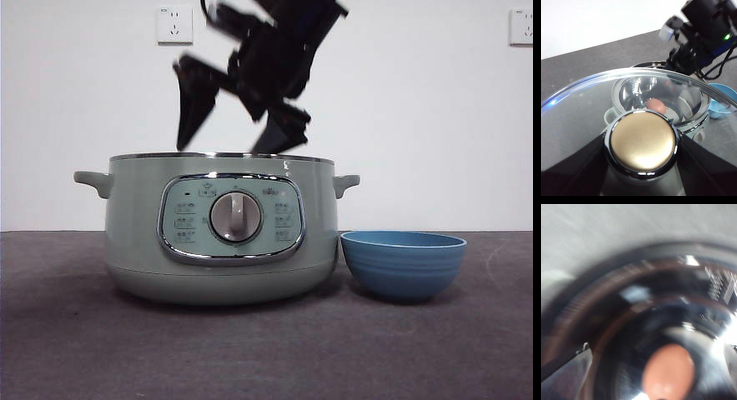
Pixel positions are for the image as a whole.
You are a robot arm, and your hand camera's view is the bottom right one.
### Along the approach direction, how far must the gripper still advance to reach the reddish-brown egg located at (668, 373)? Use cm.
approximately 2.5 centimetres

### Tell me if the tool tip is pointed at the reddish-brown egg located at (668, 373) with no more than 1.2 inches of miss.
no

